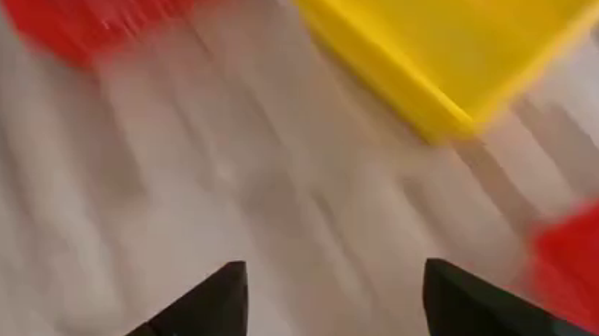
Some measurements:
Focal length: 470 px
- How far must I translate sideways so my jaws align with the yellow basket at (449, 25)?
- Just about 9.1 centimetres right.
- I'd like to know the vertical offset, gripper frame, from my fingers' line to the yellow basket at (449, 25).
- Nudge it 5.4 centimetres up.
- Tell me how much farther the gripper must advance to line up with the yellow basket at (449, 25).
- Around 24.0 centimetres to go.
